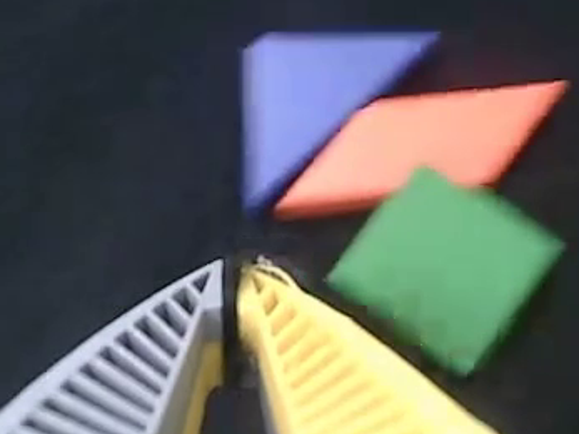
depth of the orange parallelogram at (421, 147): 7in.
range to the green square at (448, 267): 6in.
the blue-violet triangle at (314, 102) distance from the green square at (448, 267): 2in.
foreground pick, point (504, 236) vs point (156, 79): Point (504, 236).
the blue-violet triangle at (314, 102) depth from viewpoint: 7in.
point (499, 274) camera depth: 6in.
point (97, 124) z distance from camera: 7in.
